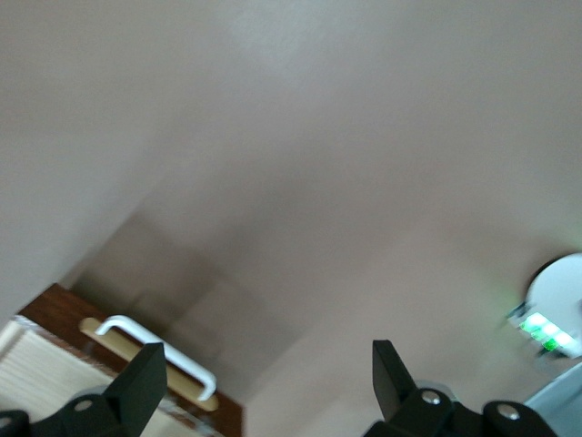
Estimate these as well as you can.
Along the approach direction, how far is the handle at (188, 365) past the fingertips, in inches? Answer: 10.7 in
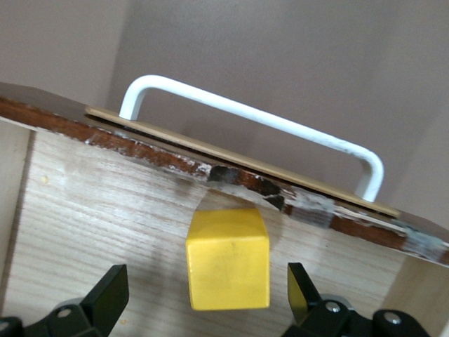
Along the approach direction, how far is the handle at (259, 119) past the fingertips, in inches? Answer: 0.2 in
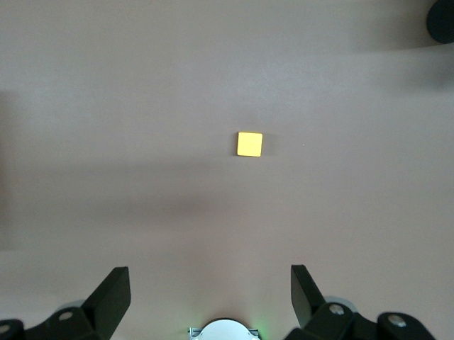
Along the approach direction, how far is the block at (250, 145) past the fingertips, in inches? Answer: 17.2 in
